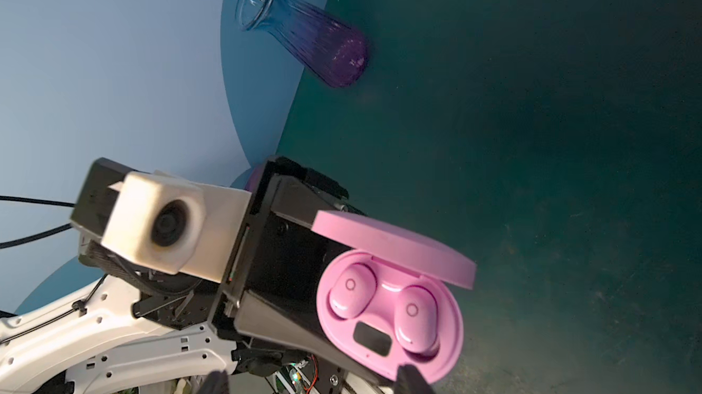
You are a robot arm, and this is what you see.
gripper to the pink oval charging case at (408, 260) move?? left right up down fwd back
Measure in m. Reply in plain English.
0.03 m right, 0.02 m up and 0.03 m forward, gripper frame.

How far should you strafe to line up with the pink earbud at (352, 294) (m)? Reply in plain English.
Probably 0.02 m right.

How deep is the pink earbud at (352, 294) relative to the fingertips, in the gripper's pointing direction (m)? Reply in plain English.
About 0.04 m.

